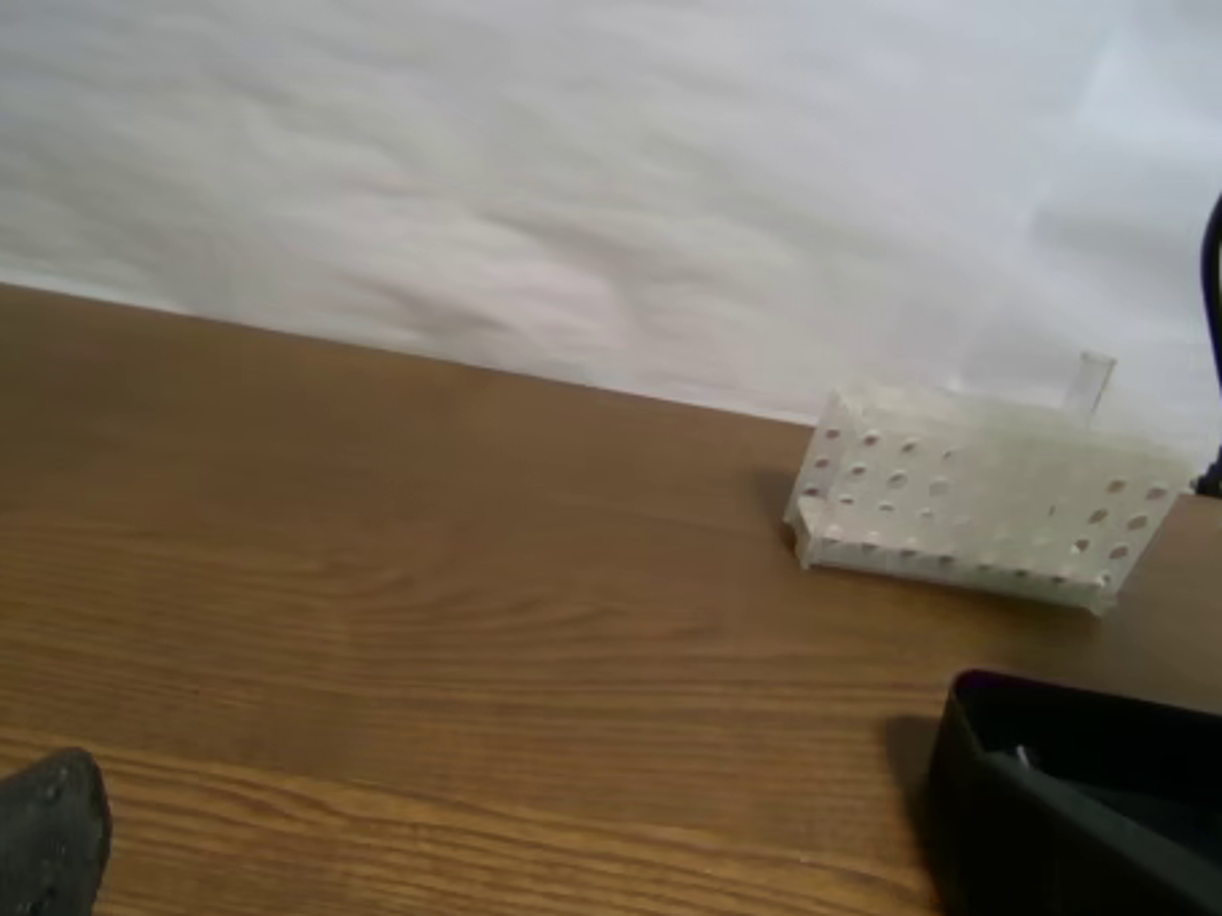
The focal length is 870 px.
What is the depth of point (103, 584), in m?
0.38
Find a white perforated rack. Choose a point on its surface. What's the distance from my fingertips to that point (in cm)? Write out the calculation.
Where the fingertips would meet: at (526, 808), depth ≈ 9.6 cm
White perforated rack: at (962, 492), depth ≈ 46.0 cm
Ahead = object depth - fingertip depth = 46.0 - 9.6 = 36.4 cm
Right of the fingertips ≈ 23.3 cm
Down from the fingertips ≈ -3.2 cm
Distance = sqrt(ahead^2 + right^2 + down^2) = sqrt(36.4^2 + 23.3^2 + (-3.2)^2) = 43.3 cm
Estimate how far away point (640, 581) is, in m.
0.44
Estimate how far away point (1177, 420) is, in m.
0.63
